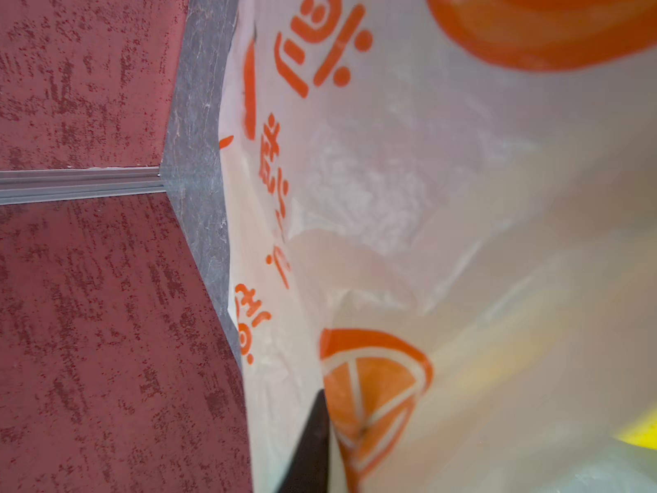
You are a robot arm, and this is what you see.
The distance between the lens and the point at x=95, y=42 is 36 cm.
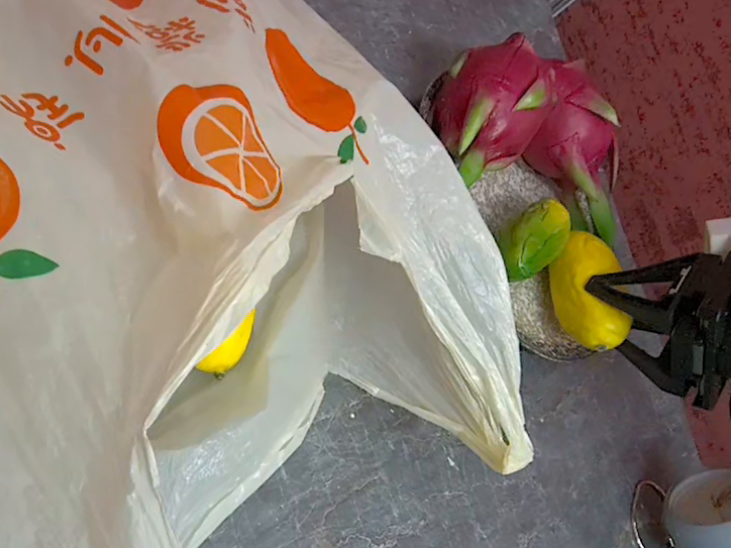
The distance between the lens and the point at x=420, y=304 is 38 cm.
